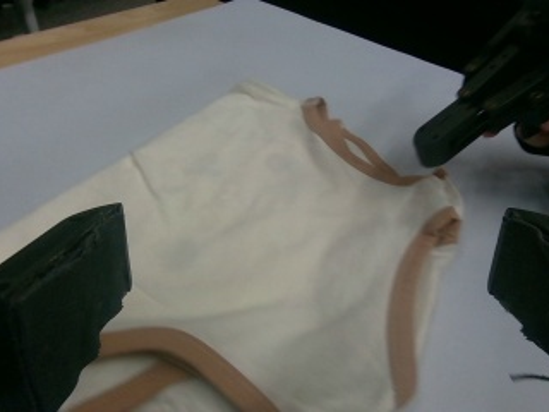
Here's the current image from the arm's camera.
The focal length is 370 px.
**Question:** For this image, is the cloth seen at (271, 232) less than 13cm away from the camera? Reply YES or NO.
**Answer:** NO

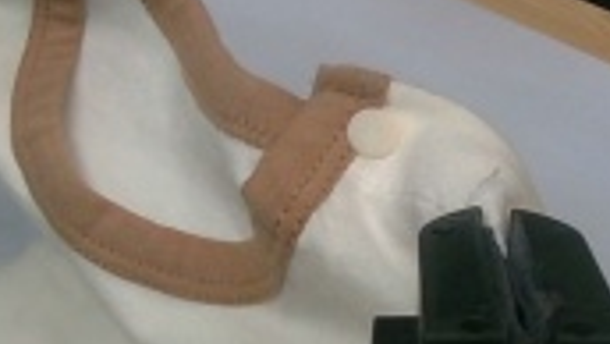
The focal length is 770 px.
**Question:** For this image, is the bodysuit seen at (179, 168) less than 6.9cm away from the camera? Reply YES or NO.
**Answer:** NO

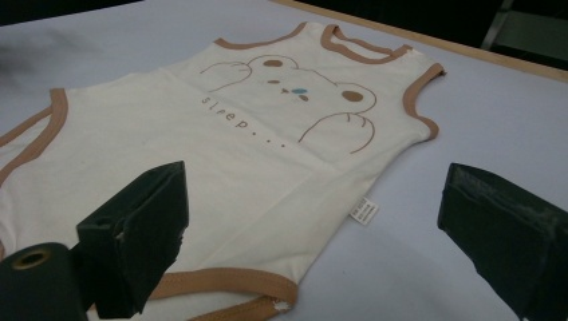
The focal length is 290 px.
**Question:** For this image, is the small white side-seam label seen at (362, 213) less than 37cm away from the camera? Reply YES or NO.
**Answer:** YES

